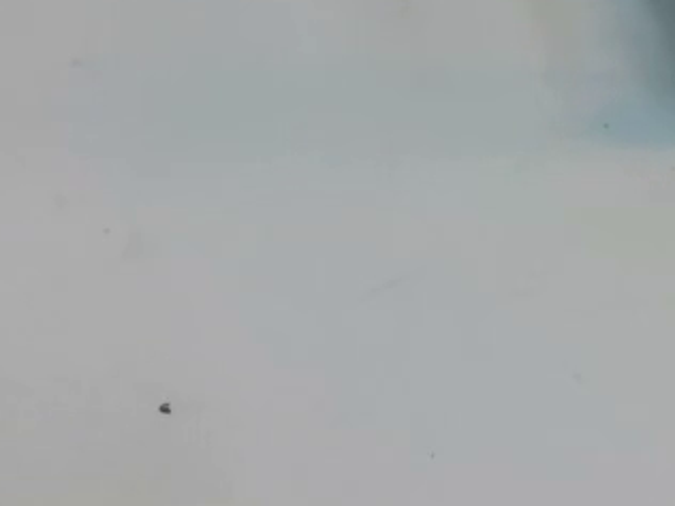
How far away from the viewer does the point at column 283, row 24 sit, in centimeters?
It's roughly 40.4 cm from the lens.
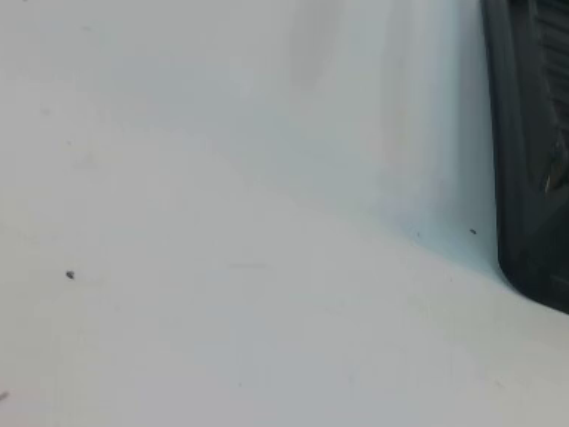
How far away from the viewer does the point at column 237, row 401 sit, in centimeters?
It's roughly 25.8 cm from the lens.
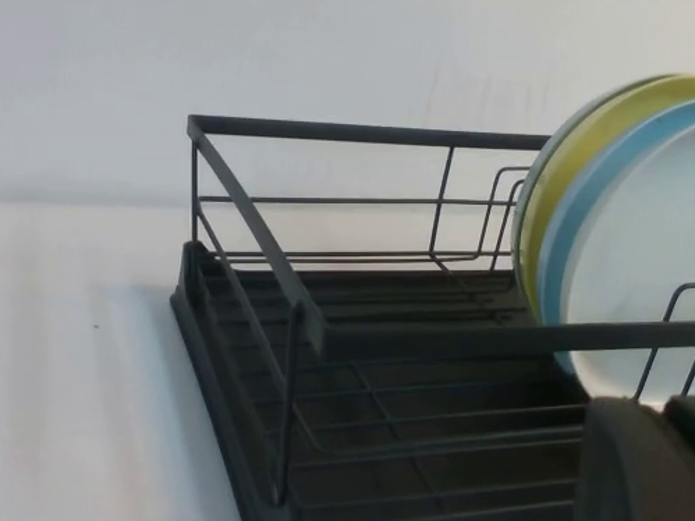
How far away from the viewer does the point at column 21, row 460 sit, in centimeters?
It's roughly 41.8 cm from the lens.
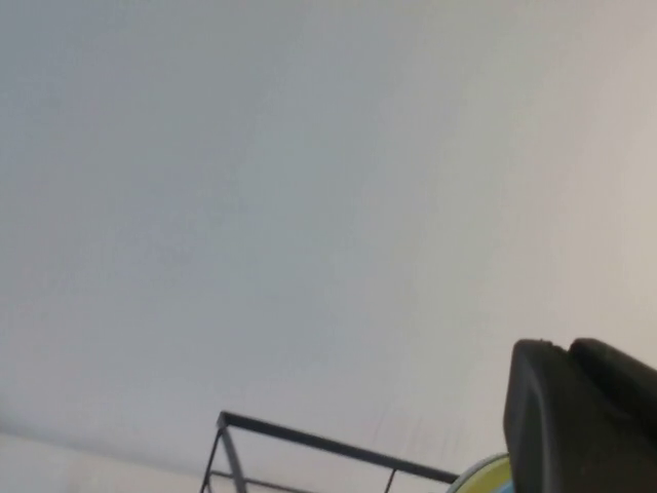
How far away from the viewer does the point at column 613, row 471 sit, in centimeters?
It's roughly 6.7 cm from the lens.
